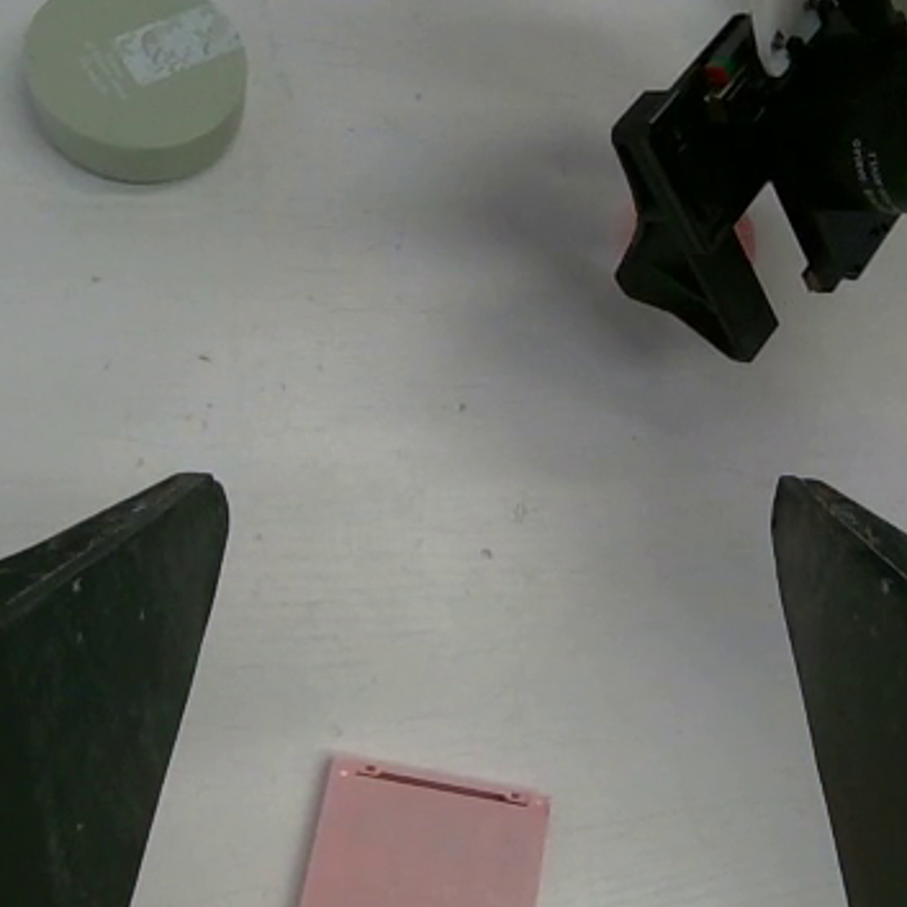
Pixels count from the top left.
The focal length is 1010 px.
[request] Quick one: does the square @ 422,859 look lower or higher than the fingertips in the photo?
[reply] lower
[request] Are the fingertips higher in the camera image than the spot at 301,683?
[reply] yes
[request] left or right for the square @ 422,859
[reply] left
